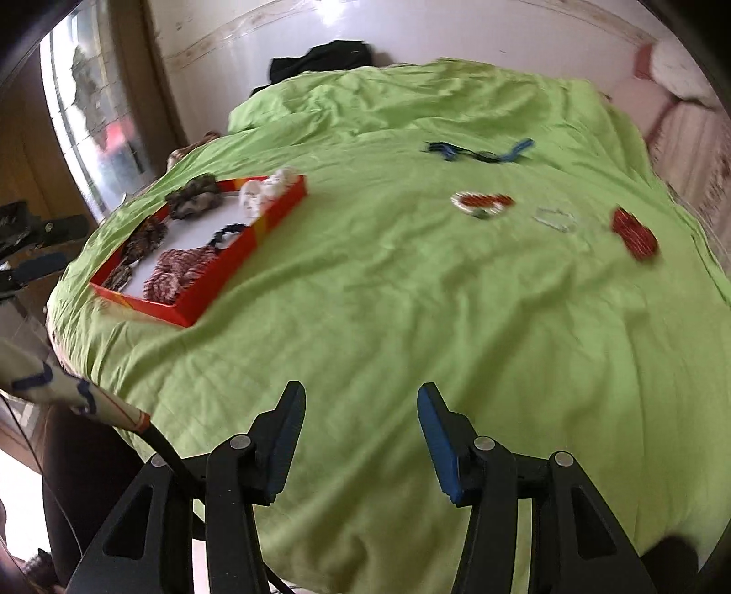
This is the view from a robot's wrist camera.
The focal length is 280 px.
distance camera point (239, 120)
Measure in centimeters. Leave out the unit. 65.4
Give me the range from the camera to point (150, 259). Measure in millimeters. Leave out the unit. 309
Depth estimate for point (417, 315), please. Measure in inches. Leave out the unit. 8.0
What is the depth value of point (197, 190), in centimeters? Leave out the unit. 36.1
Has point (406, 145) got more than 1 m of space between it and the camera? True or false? false
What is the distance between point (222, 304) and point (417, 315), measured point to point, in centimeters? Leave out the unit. 16.6
